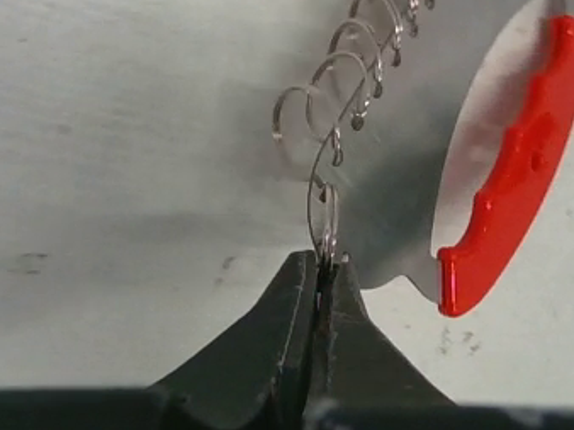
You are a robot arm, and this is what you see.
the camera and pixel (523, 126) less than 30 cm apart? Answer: Yes.
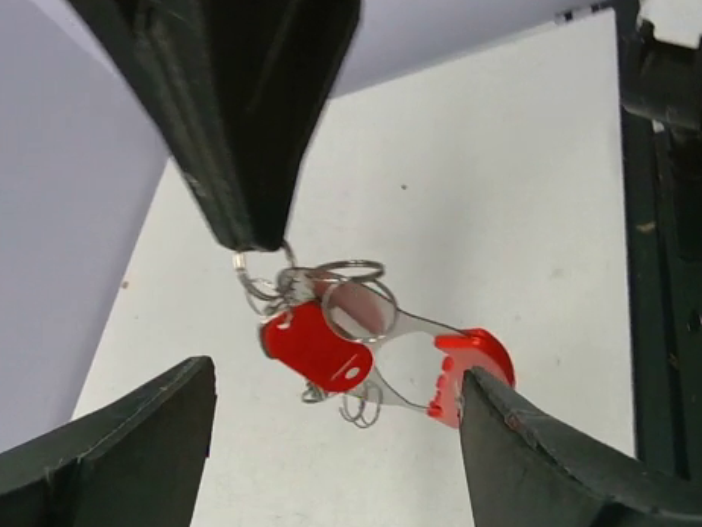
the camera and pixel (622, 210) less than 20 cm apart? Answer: No.
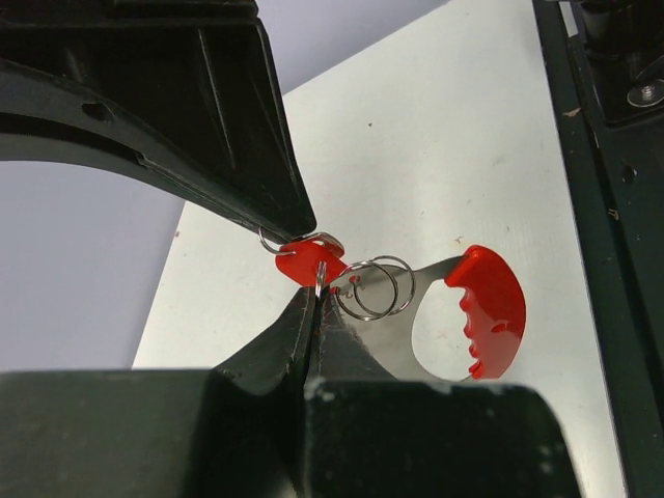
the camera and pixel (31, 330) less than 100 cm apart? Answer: Yes.
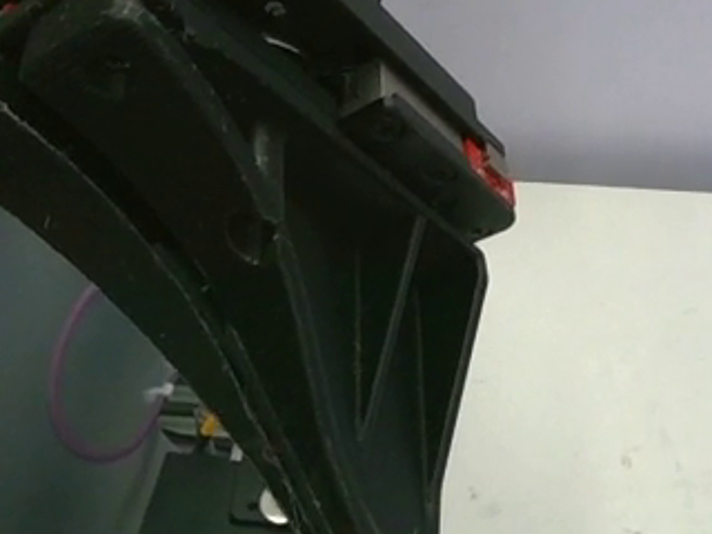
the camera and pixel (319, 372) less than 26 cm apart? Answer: Yes.
